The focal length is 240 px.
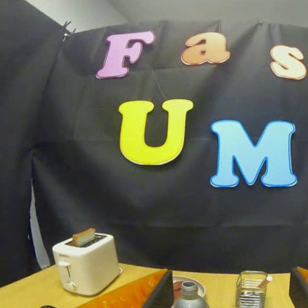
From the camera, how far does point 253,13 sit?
55.91 inches

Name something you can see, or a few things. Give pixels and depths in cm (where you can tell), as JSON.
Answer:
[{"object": "clear glass cup", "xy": [251, 292]}, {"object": "small round dish", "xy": [200, 290]}, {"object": "white toaster", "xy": [86, 263], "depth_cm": 56.6}]

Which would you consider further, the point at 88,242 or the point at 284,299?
the point at 88,242

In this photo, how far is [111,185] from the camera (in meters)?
0.982

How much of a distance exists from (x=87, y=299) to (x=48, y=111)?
1.074m

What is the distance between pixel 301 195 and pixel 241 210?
0.724 feet

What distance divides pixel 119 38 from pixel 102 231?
114.3cm

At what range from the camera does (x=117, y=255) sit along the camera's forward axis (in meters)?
0.938

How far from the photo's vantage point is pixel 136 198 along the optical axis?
92.8 centimetres

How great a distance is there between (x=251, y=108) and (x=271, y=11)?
1.245 metres

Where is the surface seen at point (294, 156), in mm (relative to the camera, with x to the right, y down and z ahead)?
(492, 2, 742)

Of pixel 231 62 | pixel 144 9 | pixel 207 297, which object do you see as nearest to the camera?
pixel 207 297

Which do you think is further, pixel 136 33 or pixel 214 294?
pixel 136 33

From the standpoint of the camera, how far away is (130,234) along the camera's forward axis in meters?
0.929

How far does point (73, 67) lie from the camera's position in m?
1.271

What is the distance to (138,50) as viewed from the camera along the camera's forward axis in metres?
1.138

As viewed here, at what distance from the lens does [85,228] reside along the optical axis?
1.005m

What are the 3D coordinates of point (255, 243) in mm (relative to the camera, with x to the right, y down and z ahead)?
(334, 354, 709)
